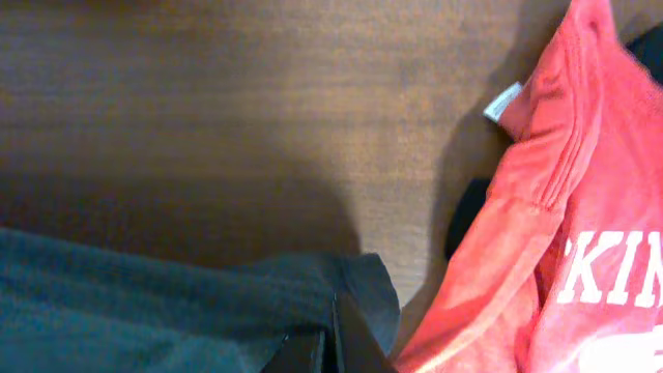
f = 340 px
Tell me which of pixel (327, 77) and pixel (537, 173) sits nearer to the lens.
Pixel (537, 173).

